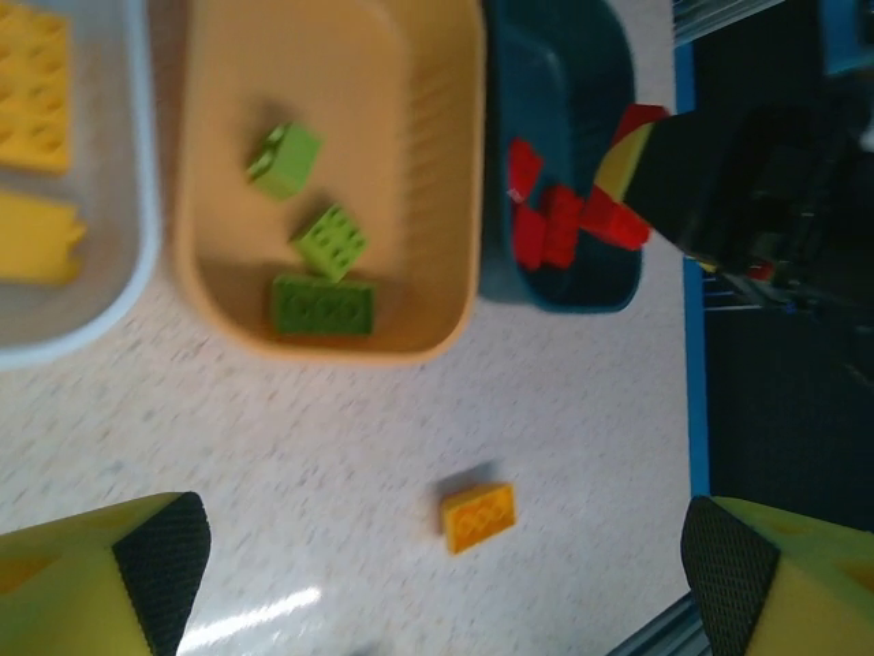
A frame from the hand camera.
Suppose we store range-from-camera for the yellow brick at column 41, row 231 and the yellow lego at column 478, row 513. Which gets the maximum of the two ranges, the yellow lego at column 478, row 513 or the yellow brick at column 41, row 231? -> the yellow lego
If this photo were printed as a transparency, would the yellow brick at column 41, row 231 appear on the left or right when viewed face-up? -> left
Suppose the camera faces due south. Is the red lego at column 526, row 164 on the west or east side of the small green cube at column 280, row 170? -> west
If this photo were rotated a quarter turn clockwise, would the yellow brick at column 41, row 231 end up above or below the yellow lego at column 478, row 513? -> above
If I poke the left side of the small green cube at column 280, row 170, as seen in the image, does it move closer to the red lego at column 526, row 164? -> yes
